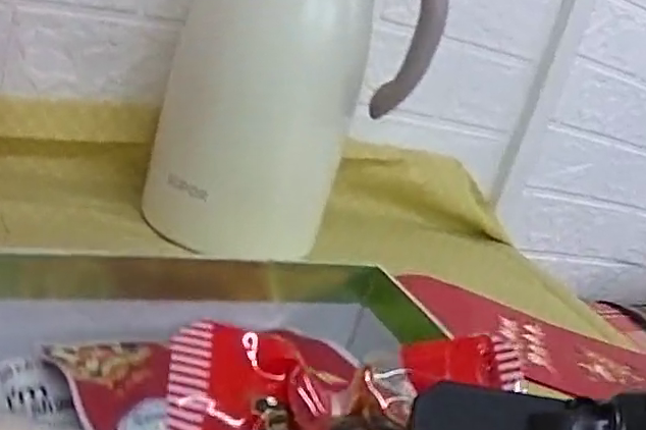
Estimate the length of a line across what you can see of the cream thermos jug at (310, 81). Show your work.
Actual size ≈ 14.7 cm
Edge pixels: (181, 34), (393, 111)
Size in the image = √((393 - 181)² + (111 - 34)²) = 226 px
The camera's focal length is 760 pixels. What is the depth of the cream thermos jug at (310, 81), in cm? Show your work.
Distance from the camera = focal length · actual size / size in the image = 760 · 14.7 / 226 = 49.4 cm
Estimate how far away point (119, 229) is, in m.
0.504
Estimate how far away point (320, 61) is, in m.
0.463
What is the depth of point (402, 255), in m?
0.603
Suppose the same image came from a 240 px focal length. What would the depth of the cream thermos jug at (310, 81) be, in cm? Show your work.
Distance from the camera = focal length · actual size / size in the image = 240 · 14.7 / 226 = 15.6 cm
